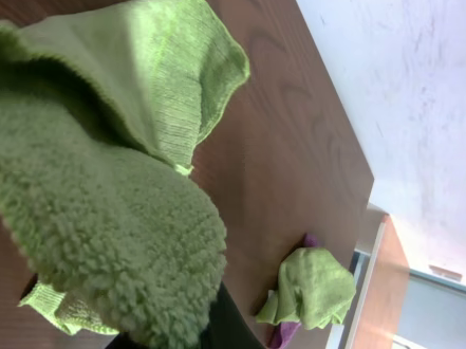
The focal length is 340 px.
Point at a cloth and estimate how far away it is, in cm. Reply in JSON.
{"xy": [122, 236], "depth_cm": 8.2}
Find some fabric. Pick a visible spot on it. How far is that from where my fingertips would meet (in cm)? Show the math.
Where the fingertips would meet: pixel (180, 280), depth ≈ 9.5 cm
Fabric: pixel (312, 299), depth ≈ 56.6 cm
Ahead = object depth - fingertip depth = 56.6 - 9.5 = 47.1 cm
Right of the fingertips ≈ 21.4 cm
Down from the fingertips ≈ 19.9 cm
Total distance = √(ahead² + right² + down²) = √(47.1² + 21.4² + 19.9²) = 55.4 cm
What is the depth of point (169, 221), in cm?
9.4
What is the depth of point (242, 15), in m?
0.368
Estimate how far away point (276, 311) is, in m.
0.552
